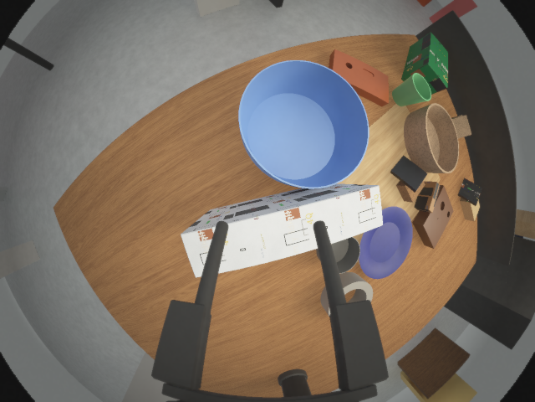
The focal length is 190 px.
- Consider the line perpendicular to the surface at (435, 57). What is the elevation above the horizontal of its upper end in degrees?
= 90
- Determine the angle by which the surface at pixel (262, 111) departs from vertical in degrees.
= 90
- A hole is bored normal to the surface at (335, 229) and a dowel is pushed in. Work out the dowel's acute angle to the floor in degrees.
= 90
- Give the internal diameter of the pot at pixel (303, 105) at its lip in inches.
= 7.5
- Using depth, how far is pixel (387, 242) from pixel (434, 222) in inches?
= 6.2
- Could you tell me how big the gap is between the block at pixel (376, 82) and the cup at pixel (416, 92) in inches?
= 1.2
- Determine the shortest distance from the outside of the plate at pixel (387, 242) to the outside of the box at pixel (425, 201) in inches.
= 1.6
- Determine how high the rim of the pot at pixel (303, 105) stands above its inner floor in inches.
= 3.7
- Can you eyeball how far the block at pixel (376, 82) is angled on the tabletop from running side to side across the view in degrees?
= 12
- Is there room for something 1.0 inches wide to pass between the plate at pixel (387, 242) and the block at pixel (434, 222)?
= nope
